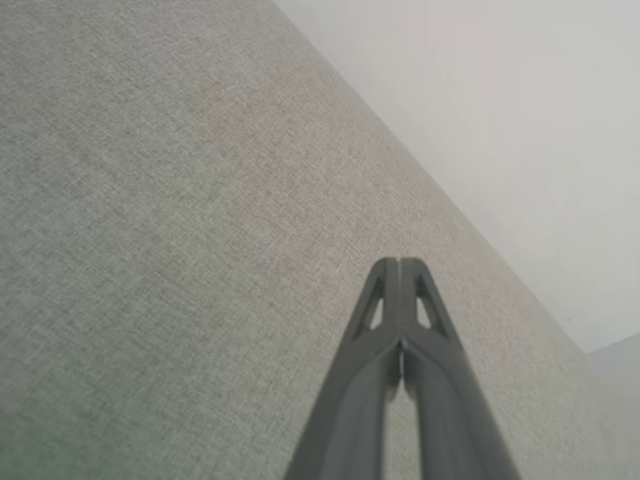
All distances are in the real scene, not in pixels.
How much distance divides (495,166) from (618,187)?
192 mm

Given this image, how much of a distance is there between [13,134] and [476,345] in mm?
291

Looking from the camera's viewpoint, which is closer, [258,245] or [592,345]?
[258,245]

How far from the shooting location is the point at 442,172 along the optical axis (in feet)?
2.189

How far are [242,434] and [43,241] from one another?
0.102m

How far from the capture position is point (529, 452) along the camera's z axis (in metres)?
0.298

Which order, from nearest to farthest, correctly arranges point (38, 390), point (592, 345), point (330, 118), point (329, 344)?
point (38, 390), point (329, 344), point (330, 118), point (592, 345)

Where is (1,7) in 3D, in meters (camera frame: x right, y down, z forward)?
(-0.142, -0.105, 0.212)

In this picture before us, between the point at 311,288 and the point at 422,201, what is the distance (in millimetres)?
187

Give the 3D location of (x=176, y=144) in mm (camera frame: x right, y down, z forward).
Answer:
(-71, -49, 233)

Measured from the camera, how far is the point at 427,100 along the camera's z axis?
0.610 m

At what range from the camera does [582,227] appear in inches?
25.89

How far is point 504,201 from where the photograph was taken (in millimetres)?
669

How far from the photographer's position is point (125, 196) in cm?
20.2

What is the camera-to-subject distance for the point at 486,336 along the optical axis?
33.6 centimetres

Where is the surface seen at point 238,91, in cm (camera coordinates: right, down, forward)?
(-5.2, -9.6, 28.9)

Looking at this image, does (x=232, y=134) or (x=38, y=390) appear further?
(x=232, y=134)

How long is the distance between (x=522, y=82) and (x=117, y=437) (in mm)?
591

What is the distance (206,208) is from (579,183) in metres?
0.598

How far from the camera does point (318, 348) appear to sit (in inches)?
8.87

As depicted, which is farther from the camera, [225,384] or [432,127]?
[432,127]

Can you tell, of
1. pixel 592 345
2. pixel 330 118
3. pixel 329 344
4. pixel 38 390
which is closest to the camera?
pixel 38 390

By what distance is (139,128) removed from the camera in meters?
0.224
